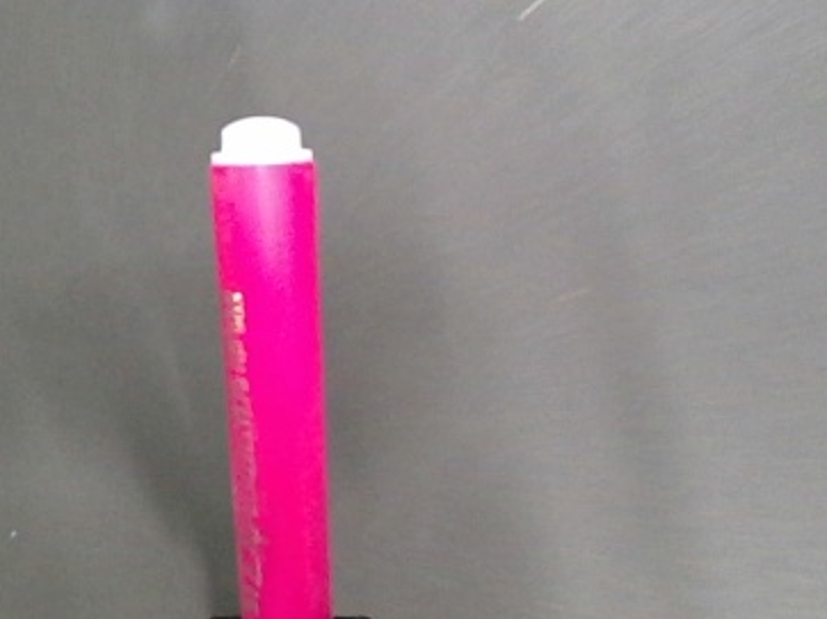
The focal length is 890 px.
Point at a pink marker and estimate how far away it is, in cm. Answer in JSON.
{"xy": [266, 204], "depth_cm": 12.4}
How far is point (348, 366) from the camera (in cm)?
17.8
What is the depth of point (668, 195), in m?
0.164
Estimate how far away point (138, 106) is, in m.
0.174
